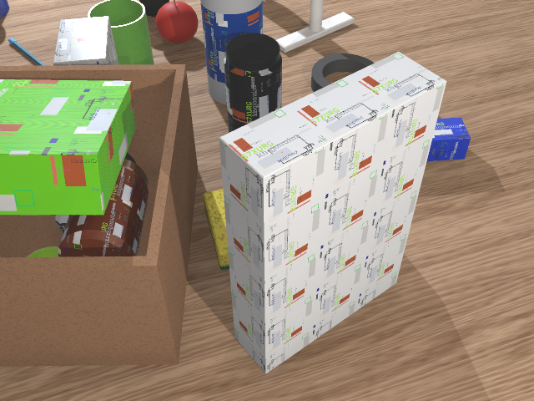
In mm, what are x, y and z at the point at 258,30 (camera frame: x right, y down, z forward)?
(-13, -243, 880)

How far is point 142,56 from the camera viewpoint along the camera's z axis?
0.952m

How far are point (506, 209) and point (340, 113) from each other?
0.413 meters

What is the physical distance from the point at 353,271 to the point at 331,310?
54 millimetres

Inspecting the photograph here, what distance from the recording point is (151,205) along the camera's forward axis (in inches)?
31.52

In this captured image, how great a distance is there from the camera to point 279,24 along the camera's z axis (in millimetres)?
1114

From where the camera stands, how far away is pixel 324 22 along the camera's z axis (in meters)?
1.096

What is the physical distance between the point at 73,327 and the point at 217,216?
225 mm

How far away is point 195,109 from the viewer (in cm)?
94.5

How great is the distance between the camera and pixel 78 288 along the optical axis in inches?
21.52

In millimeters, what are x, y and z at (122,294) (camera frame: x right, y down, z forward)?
(-131, 85, 554)

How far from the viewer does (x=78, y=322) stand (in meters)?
0.586

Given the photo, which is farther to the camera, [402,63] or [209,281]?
[209,281]

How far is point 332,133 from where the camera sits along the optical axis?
1.525 feet

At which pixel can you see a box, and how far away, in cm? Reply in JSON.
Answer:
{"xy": [324, 203], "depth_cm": 50.6}

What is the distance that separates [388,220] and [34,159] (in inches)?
13.02

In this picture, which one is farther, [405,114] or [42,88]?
[42,88]

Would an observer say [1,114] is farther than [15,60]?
No
